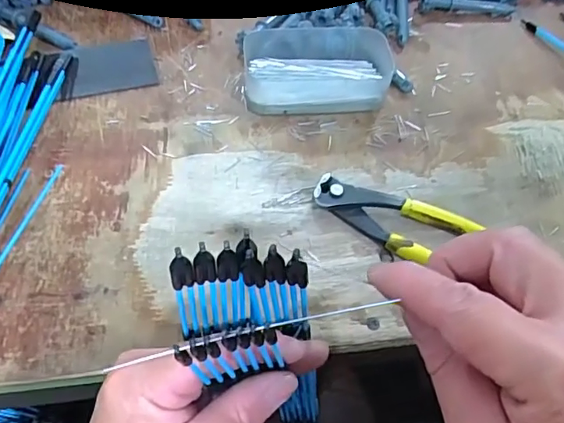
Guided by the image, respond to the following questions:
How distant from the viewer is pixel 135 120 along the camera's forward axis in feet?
1.352

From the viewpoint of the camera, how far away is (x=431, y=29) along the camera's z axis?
50.2 cm

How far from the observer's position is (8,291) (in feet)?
1.063

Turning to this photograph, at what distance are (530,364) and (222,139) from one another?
305 millimetres

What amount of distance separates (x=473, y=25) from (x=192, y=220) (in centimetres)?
35.4

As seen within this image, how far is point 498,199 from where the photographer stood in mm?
393

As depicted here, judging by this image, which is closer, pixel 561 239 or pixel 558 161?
pixel 561 239

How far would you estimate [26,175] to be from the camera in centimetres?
37.5

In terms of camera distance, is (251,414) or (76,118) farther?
(76,118)

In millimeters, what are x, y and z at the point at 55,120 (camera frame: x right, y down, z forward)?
(-178, -71, 407)

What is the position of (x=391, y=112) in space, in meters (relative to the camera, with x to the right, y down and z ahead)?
(0.092, -0.083, 0.436)

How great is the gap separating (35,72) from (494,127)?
371 mm

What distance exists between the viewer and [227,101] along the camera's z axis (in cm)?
42.8

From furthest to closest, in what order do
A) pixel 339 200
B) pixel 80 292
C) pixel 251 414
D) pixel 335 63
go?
pixel 335 63 → pixel 339 200 → pixel 80 292 → pixel 251 414

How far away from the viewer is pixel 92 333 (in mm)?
314

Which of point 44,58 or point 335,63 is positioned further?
point 335,63

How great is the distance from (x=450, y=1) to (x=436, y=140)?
18.1cm

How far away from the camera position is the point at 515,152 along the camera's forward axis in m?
0.422

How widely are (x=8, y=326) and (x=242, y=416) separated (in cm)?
18.0

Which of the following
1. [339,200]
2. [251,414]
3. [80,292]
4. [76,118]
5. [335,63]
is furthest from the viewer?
[335,63]

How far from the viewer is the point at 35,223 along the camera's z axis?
1.158 ft

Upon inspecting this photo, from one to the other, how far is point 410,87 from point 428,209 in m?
0.134

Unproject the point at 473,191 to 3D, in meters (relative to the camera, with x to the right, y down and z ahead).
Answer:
(0.147, -0.015, 0.394)
